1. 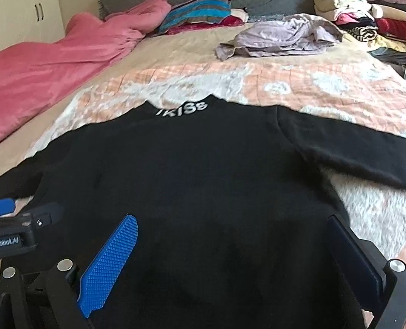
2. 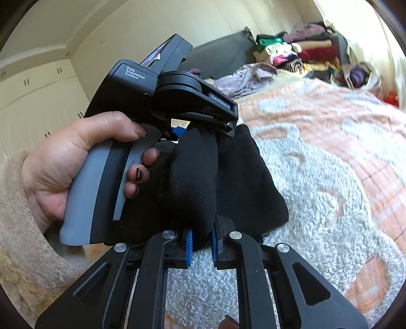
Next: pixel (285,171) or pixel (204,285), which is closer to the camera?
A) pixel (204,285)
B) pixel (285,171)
A
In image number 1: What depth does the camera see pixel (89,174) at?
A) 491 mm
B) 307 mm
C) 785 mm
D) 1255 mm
B
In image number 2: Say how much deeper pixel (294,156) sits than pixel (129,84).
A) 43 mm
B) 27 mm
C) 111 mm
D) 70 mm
C
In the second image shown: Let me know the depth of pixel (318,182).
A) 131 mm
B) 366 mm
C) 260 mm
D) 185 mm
A
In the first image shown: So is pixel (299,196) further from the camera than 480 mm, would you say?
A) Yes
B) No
B
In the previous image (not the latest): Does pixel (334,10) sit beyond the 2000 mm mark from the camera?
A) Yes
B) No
B
